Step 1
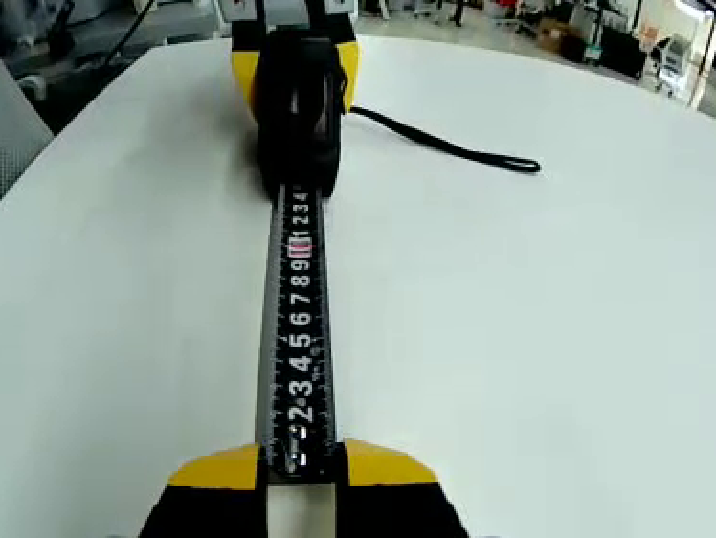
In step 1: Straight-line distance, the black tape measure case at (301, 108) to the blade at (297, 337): 0.115m.
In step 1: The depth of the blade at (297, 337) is 0.151m.
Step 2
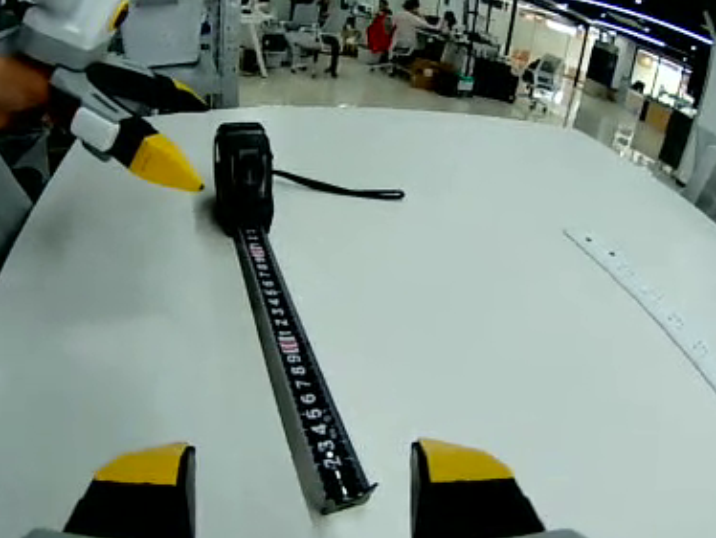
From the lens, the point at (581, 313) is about 0.337m away.
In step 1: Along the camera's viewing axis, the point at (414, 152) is 0.275m out.
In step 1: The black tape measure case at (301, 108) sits 0.191m from the camera.
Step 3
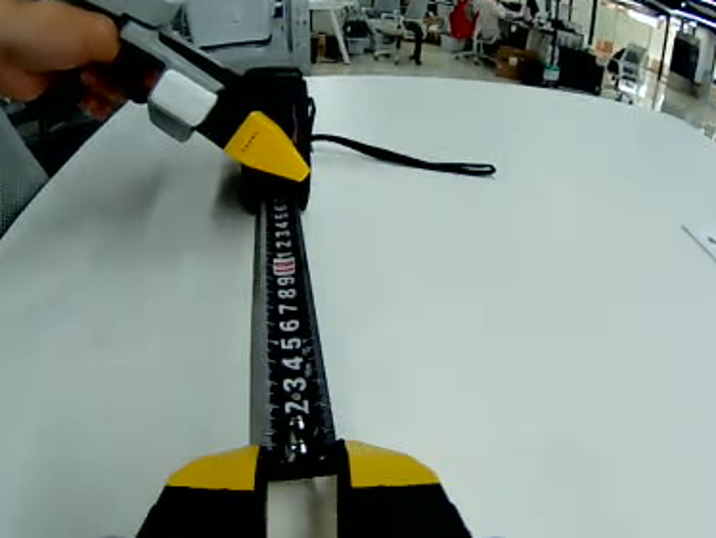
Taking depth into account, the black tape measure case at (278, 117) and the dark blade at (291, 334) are 0.138m apart.
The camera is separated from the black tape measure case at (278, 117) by 0.227m.
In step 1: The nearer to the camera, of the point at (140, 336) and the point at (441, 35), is the point at (140, 336).
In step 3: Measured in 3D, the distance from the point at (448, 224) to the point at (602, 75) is 5.317m.
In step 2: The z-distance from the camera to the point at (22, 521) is 0.122m.
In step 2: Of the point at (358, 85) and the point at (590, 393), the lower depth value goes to the point at (590, 393).
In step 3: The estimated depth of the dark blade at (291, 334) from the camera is 0.156m.
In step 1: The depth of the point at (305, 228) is 0.192m.
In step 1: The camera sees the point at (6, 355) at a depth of 0.133m.
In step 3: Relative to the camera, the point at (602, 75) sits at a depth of 3.956m.
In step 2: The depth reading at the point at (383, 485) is 0.192m.
